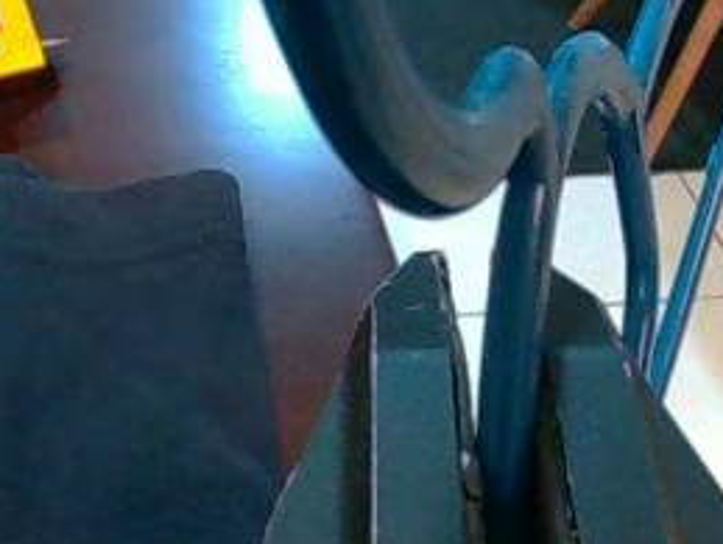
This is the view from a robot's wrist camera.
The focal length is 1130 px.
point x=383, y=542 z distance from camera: 7.1 cm.
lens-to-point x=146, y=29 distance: 37.5 cm.
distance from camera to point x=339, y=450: 7.9 cm.
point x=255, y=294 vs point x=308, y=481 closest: Point x=308, y=481.
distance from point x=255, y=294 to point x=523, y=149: 21.6 cm.
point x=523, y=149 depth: 7.8 cm.
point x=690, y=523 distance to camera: 7.4 cm.
